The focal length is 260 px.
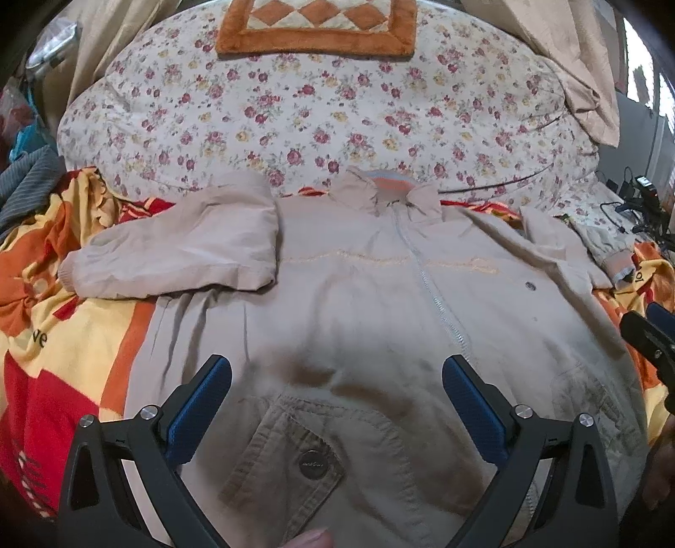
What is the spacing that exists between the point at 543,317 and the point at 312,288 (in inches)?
8.92

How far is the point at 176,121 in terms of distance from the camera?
36.7 centimetres

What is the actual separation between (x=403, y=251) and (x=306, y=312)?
0.463ft

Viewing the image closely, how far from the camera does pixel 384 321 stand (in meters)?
0.184

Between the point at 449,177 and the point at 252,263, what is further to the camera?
the point at 449,177

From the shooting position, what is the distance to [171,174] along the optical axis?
0.380 meters

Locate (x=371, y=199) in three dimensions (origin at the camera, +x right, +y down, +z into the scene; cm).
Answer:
(4.9, -12.1, 36.0)

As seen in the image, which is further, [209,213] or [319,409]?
[209,213]

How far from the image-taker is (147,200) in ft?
1.244

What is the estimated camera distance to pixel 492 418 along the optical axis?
0.214 feet

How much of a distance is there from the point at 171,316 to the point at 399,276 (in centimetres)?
19.7

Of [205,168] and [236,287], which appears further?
[205,168]

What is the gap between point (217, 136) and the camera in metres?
0.378

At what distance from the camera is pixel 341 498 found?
0.095m

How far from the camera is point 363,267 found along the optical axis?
9.50 inches

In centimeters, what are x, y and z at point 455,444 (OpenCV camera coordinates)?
(6.4, 8.8, 11.1)

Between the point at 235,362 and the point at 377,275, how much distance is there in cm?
14.3
